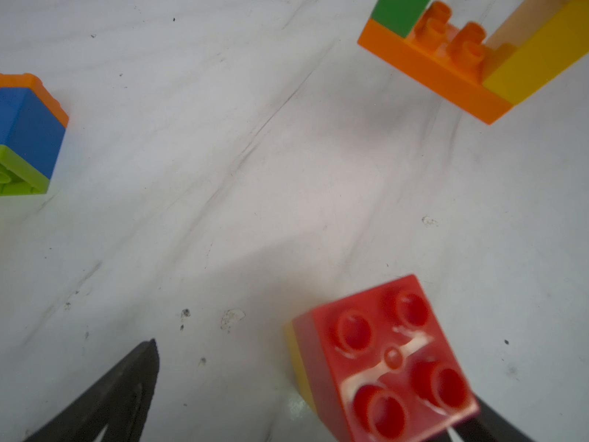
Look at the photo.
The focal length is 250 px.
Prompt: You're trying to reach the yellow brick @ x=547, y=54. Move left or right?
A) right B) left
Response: A

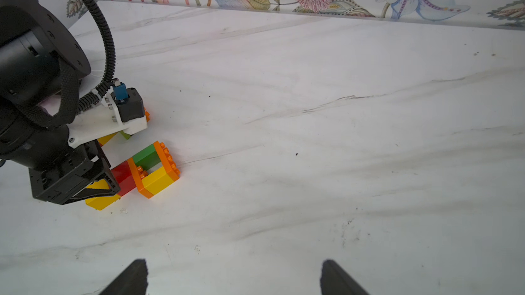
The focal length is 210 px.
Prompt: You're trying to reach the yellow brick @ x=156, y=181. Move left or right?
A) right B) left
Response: B

